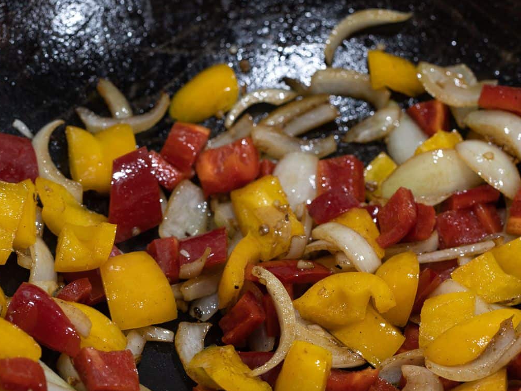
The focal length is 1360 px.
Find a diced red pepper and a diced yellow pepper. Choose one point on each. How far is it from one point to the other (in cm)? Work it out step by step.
Diced red pepper: pixel (134, 195), depth ~ 57.9 cm
Diced yellow pepper: pixel (344, 299), depth ~ 53.3 cm
Offset across the image ~ 9.4 cm
Depth offset = 57.9 - 53.3 = 4.6 cm
Distance = sqrt(offset across the image**2 + depth offset**2) = sqrt(9.4**2 + 4.6**2) = 10.5 cm
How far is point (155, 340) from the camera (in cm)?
55.0
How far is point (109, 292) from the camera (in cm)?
54.3
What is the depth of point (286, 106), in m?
0.622
